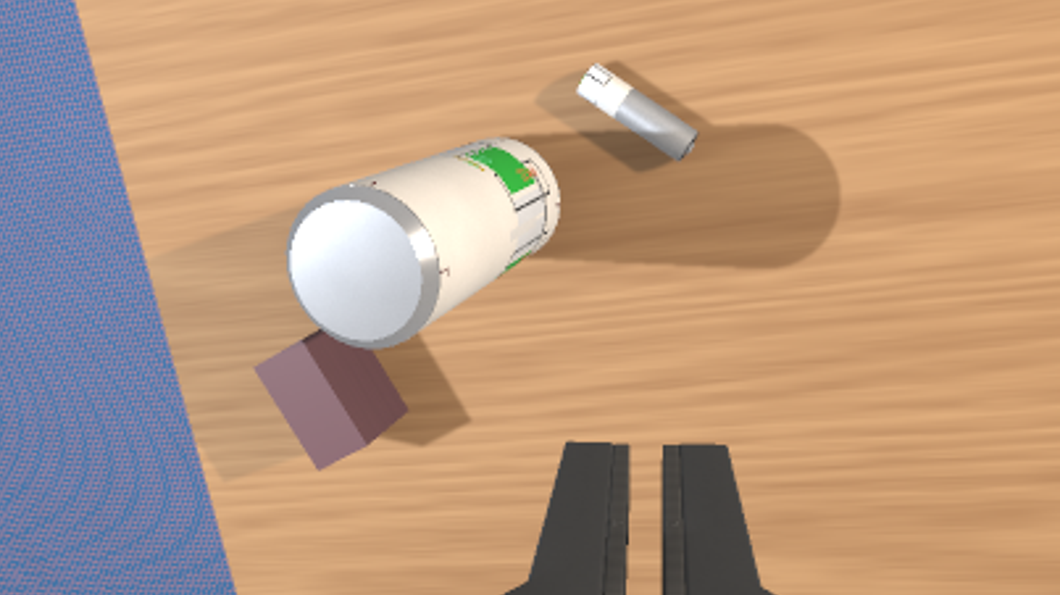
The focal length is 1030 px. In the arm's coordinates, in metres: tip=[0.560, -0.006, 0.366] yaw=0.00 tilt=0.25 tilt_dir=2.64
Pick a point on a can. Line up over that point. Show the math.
Can: at (419, 238)
Going straight down, the gripper lands at: (797, 185)
Gap right in the picture: about -0.104 m
Gap up in the picture: about 0.001 m
Picture right, in the arm's axes = (cos(yaw), sin(yaw)) = (cos(0.00), sin(0.00)) = (1.000, 0.000)
Picture up, in the arm's axes = (-sin(yaw), cos(yaw)) = (0.000, 1.000)
Move = gap right * picture right + gap up * picture up = -0.104 * (1.000, 0.000) + 0.001 * (0.000, 1.000) = (-0.104, 0.001) m
Goal = tip + move = (0.560, -0.006) + (-0.104, 0.001) = (0.456, -0.005) m
Length of the move = sqrt((-0.104)^2 + 0.001^2) = 0.104 m
Already lined up (within 0.02 m)? 0.104 >= 0.02, so no
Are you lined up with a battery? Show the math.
Battery: at (637, 111)
Going straight down, the gripper lands at: (797, 185)
Gap right in the picture: about -0.063 m
Gap up in the picture: about 0.029 m
Picture right, in the arm's axes = (cos(yaw), sin(yaw)) = (cos(0.00), sin(0.00)) = (1.000, 0.000)
Picture up, in the arm's axes = (-sin(yaw), cos(yaw)) = (0.000, 1.000)
Move = gap right * picture right + gap up * picture up = -0.063 * (1.000, 0.000) + 0.029 * (0.000, 1.000) = (-0.063, 0.029) m
Goal = tip + move = (0.560, -0.006) + (-0.063, 0.029) = (0.497, 0.023) m
Length of the move = sqrt((-0.063)^2 + 0.029^2) = 0.069 m
Lined up (within 0.02 m)? 0.069 >= 0.02, so no
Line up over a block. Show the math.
Block: at (332, 396)
Going straight down, the gripper lands at: (797, 185)
Gap right in the picture: about -0.191 m
Gap up in the picture: about -0.093 m
Picture right, in the arm's axes = (cos(yaw), sin(yaw)) = (cos(0.00), sin(0.00)) = (1.000, 0.000)
Picture up, in the arm's axes = (-sin(yaw), cos(yaw)) = (0.000, 1.000)
Move = gap right * picture right + gap up * picture up = -0.191 * (1.000, 0.000) + (-0.093) * (0.000, 1.000) = (-0.191, -0.093) m
Goal = tip + move = (0.560, -0.006) + (-0.191, -0.093) = (0.369, -0.099) m
Length of the move = sqrt((-0.191)^2 + (-0.093)^2) = 0.212 m
Already lined up (within 0.02 m)? 0.212 >= 0.02, so no
